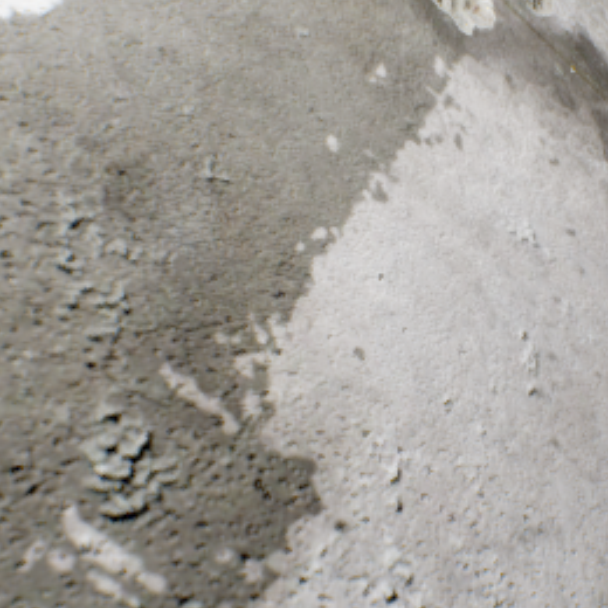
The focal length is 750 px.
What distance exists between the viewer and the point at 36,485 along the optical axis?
716 millimetres

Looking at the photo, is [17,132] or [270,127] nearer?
[17,132]

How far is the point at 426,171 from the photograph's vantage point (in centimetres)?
119

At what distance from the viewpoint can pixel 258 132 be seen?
1.03 meters

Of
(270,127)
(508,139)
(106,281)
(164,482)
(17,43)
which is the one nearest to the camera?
(164,482)

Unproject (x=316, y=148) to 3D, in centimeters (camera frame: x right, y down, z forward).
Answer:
(2, -22, 108)

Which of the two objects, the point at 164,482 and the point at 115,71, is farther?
the point at 115,71

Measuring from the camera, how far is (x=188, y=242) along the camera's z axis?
0.90m

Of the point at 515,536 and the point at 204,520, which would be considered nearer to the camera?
the point at 204,520

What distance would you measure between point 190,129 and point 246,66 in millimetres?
165

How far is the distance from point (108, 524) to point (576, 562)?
0.60 metres

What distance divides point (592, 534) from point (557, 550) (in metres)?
0.08

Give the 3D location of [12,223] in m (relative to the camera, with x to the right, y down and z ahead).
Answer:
(-0.27, -0.08, 0.81)

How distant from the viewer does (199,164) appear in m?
0.96

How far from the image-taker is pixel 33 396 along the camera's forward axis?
75cm

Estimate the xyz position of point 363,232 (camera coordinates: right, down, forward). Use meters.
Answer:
(0.09, -0.10, 1.05)

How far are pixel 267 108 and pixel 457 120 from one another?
0.40m

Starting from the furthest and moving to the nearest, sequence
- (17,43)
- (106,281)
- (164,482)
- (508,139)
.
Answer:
1. (508,139)
2. (17,43)
3. (106,281)
4. (164,482)

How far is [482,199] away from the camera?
1229 mm

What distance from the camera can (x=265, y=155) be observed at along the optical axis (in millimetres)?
1020

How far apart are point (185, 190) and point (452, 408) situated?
1.42 ft

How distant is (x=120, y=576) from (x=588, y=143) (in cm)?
125

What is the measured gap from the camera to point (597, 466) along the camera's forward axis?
107cm
